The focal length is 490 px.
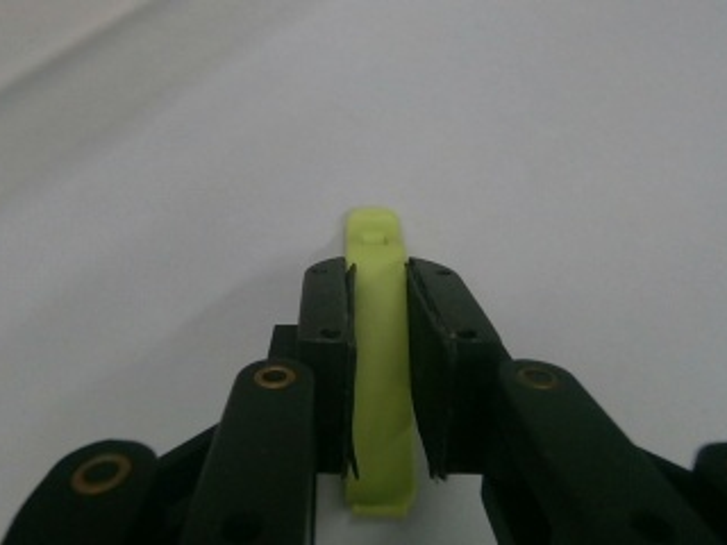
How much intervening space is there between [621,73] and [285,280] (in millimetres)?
121

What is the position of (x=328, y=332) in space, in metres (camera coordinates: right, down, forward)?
(-0.006, 0.009, 0.077)

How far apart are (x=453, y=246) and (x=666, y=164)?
6.9 centimetres

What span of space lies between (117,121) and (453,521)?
0.126 m

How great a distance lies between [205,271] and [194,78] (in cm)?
5.9

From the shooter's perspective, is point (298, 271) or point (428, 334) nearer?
point (428, 334)

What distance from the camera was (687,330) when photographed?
0.413 feet

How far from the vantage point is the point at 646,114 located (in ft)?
0.490

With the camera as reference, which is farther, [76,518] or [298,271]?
[298,271]

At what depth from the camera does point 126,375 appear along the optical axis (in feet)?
0.341

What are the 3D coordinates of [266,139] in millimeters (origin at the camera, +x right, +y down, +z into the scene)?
(-26, -36, 130)

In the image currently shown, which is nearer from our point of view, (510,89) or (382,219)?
(382,219)

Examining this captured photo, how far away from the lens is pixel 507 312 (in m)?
0.121

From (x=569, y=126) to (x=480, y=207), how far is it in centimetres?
4.0

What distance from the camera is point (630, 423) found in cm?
11.5

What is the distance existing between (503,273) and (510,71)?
0.065m

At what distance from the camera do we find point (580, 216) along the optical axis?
0.439ft

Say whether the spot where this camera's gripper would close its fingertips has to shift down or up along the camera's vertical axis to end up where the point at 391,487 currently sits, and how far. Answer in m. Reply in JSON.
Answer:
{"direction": "down", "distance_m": 0.028}

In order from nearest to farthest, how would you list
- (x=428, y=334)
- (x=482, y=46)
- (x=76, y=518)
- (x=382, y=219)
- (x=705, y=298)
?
(x=76, y=518) → (x=428, y=334) → (x=382, y=219) → (x=705, y=298) → (x=482, y=46)

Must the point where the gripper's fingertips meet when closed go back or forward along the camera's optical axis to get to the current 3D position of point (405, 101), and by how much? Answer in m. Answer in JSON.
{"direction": "forward", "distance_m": 0.027}

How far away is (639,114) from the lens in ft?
0.489

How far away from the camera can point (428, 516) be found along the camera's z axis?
3.58 inches

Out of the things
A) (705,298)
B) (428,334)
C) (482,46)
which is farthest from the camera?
(482,46)

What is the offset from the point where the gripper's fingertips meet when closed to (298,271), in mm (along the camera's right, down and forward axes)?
(-16, -8, 4)

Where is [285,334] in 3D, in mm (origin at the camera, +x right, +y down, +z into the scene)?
(-14, 11, 89)

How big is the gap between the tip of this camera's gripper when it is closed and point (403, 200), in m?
0.031

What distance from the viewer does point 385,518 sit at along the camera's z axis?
0.084 m
